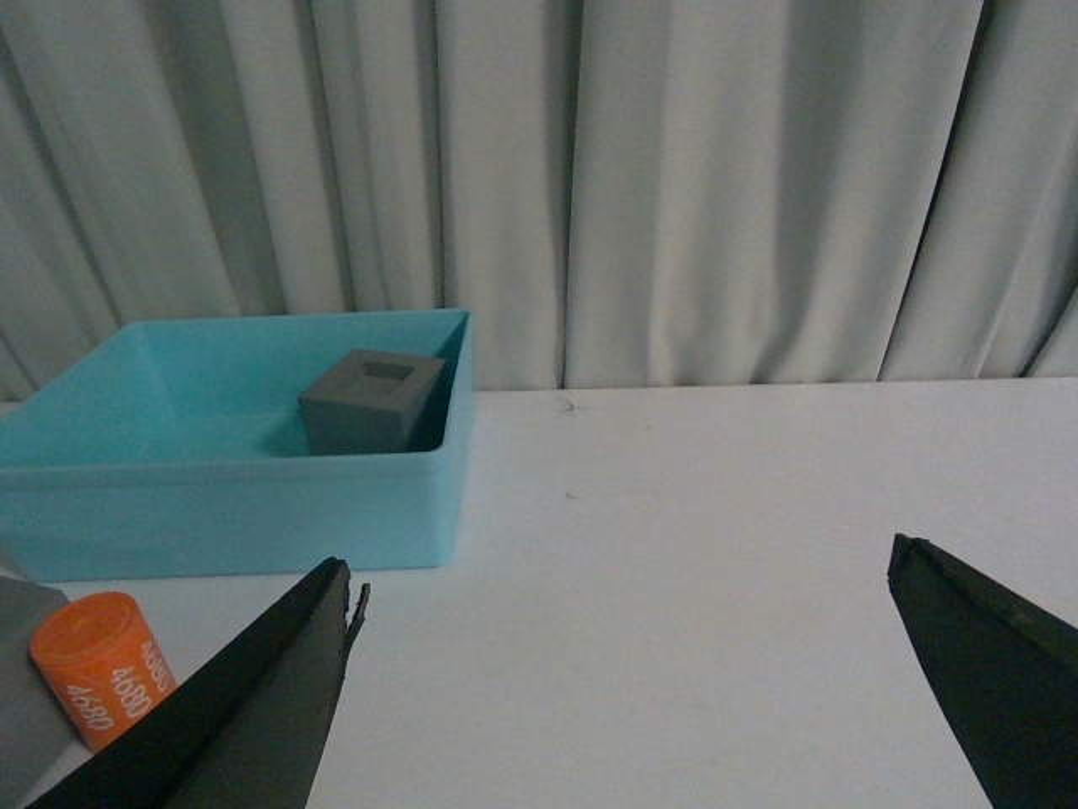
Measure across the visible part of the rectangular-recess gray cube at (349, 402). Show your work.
Physical span ≈ 9.7 cm
Opposite edges: (300, 402), (426, 402)
Span in the image = 426 - 300 = 126 px
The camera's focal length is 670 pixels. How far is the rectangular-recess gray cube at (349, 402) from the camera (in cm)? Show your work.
Depth = focal length * physical span / span in the image = 670 * 9.7 / 126 = 51.6 cm
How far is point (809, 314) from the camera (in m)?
0.65
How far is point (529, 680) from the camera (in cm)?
39.5
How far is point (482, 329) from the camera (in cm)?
65.4
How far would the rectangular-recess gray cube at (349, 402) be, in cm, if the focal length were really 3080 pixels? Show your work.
Depth = focal length * physical span / span in the image = 3080 * 9.7 / 126 = 237.1 cm
